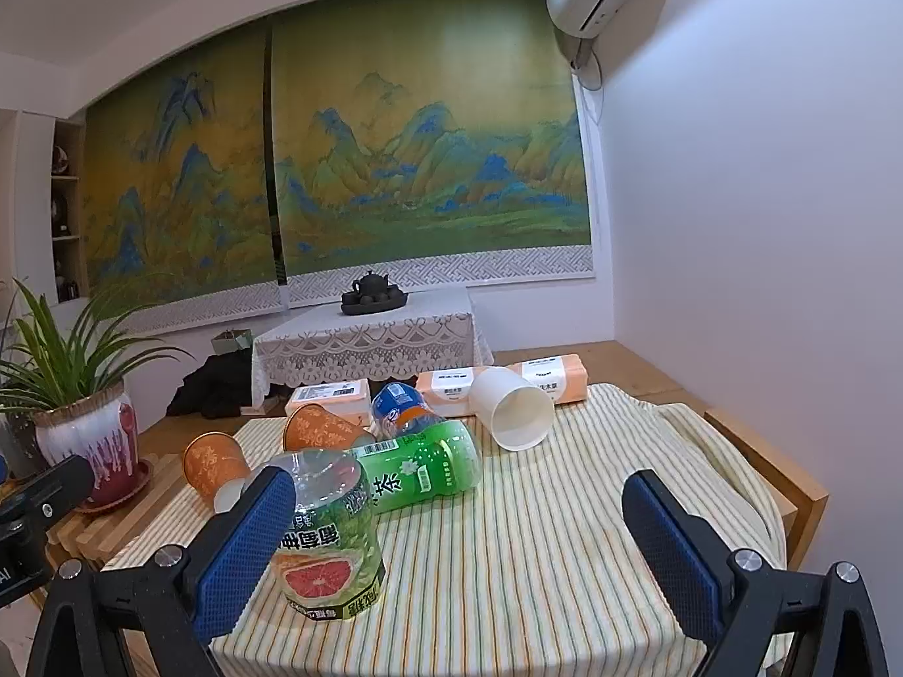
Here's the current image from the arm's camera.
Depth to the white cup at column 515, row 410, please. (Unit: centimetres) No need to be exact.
43 centimetres

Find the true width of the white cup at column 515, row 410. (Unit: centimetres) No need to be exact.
7 centimetres

